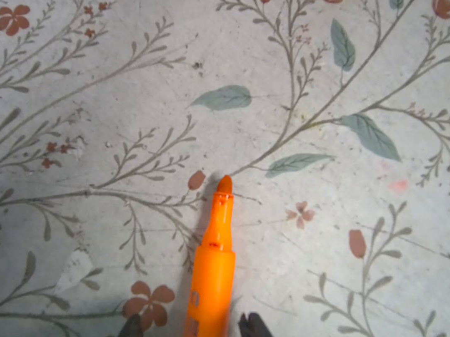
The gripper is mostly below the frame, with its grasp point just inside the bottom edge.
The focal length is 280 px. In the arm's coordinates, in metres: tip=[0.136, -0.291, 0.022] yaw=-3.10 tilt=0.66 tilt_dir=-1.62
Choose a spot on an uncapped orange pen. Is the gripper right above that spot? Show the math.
Uncapped orange pen: at (210, 300)
Going straight down, the gripper lands at: (190, 332)
Error right in the image ≈ 0.006 m
Error up in the image ≈ 0.010 m
Image right, in the arm's axes = (cos(yaw), sin(yaw)) = (cos(-3.10), sin(-3.10)) = (-0.999, -0.042)
Image up, in the arm's axes = (-sin(yaw), cos(yaw)) = (0.042, -0.999)
Move = error right × image right + error up × image up = 0.006 × (-0.999, -0.042) + 0.010 × (0.042, -0.999) = (-0.006, -0.010) m
New position = tip + move = (0.136, -0.291) + (-0.006, -0.010) = (0.130, -0.301) m
Distance to move = √((-0.006)² + (-0.010)²) = 0.012 m
Lined up (within 0.02 m)? 0.012 < 0.02, so yes
